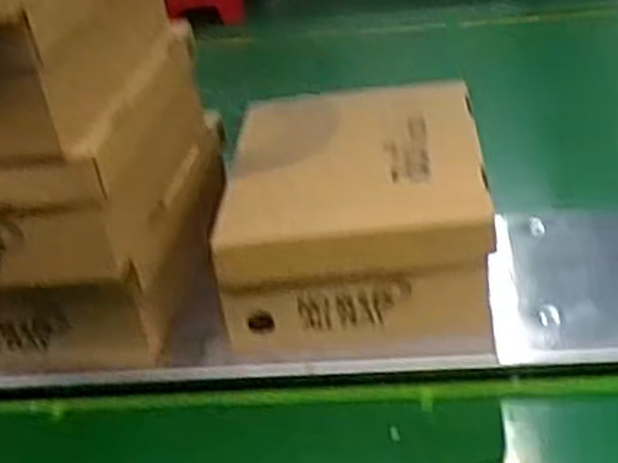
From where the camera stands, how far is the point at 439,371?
2.765 feet

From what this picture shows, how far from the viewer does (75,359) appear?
2.944 ft

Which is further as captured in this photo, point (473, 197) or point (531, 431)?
point (473, 197)

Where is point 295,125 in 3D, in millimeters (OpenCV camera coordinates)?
(-13, -105, 938)

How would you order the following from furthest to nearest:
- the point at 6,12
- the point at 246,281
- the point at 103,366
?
1. the point at 103,366
2. the point at 246,281
3. the point at 6,12

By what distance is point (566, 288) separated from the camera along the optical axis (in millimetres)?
876

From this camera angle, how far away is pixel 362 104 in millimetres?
959

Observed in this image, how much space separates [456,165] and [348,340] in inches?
7.39

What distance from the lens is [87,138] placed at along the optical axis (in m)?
0.718

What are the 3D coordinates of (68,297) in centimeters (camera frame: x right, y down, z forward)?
(-20.8, 5.7, 83.4)

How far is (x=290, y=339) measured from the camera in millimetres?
840

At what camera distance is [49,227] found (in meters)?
0.773

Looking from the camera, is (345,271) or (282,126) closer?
(345,271)

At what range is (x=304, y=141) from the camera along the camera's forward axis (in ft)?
3.009

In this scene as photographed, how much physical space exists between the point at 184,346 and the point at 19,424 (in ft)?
0.527

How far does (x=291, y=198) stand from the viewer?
84.4 cm

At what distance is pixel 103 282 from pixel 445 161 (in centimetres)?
32.2

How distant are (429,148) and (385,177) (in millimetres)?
61

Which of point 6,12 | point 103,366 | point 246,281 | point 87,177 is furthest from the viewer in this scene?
point 103,366

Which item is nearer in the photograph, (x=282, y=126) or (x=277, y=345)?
(x=277, y=345)

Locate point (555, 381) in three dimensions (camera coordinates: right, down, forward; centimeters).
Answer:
(20.9, 12.8, 79.4)

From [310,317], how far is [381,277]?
0.244ft

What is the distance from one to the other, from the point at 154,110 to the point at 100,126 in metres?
0.114
